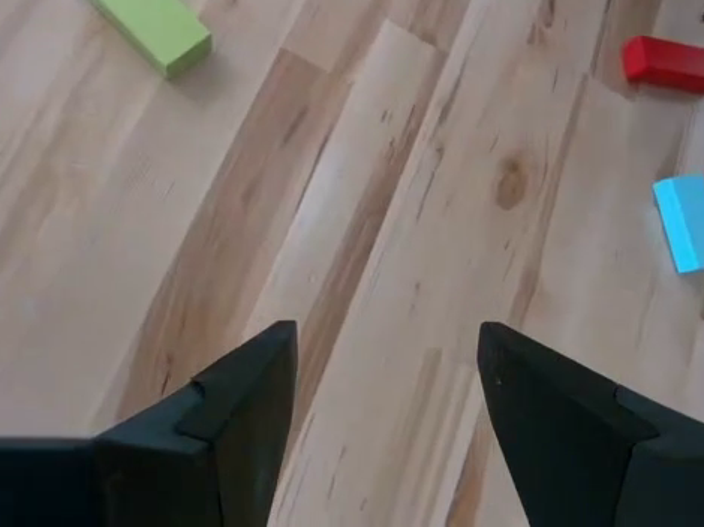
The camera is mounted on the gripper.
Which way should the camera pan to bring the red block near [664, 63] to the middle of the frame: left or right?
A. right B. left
A
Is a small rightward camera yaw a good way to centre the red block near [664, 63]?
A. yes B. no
A
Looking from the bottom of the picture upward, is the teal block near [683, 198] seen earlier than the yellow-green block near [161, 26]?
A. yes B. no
A
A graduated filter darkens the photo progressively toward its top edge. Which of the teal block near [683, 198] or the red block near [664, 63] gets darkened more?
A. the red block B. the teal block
A
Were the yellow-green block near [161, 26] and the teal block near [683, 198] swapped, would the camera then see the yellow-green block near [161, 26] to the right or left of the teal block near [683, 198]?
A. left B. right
B
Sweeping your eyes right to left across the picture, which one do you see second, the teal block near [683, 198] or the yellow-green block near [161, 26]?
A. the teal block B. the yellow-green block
B
